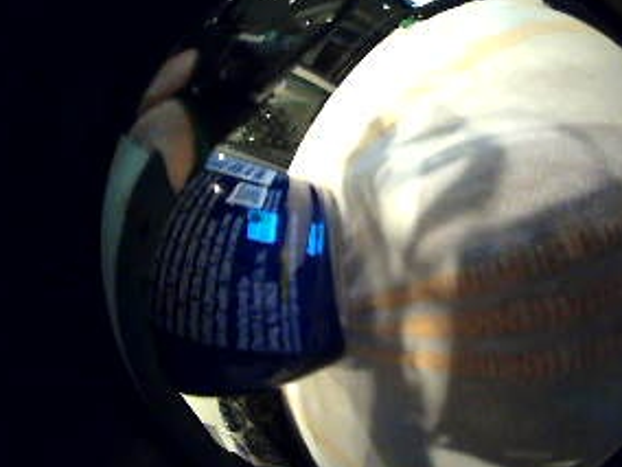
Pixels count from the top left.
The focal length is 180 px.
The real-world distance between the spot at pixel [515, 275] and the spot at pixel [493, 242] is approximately 0.9 cm.
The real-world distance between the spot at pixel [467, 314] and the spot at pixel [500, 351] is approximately 1.2 cm.
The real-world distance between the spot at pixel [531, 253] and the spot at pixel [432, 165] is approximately 3.7 cm.
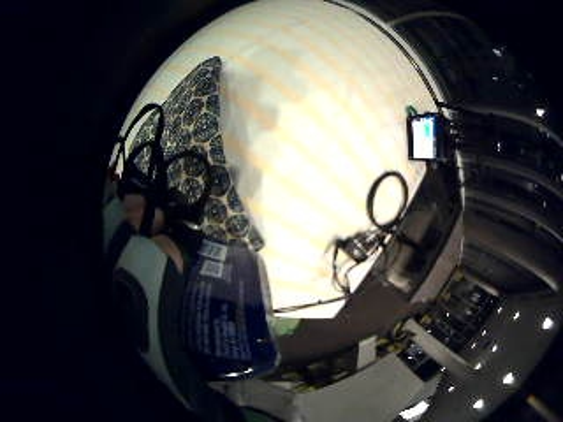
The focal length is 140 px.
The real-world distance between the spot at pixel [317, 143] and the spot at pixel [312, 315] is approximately 45.6 cm.
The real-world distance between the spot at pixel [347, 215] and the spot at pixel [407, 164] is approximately 22.1 cm.
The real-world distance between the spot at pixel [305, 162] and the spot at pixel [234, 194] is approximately 12.4 cm.
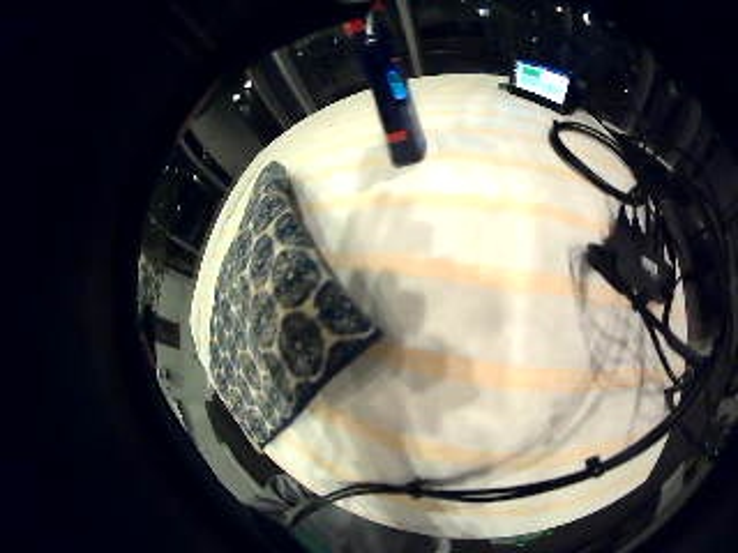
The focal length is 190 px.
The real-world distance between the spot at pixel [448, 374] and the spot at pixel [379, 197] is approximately 16.4 cm.
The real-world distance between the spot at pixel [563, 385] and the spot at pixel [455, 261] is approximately 12.3 cm.
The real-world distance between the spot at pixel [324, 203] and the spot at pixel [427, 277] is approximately 15.3 cm.
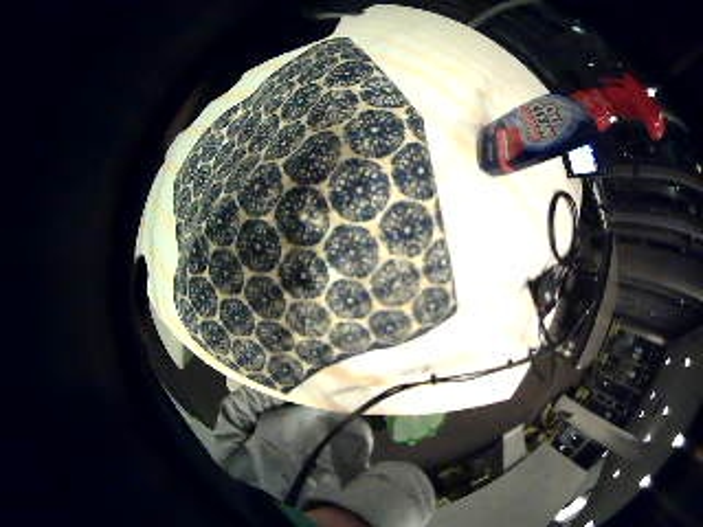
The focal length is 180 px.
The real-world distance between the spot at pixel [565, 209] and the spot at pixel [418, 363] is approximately 41.8 cm.
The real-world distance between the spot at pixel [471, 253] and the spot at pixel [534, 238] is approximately 14.5 cm.
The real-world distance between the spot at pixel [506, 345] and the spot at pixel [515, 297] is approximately 9.1 cm.
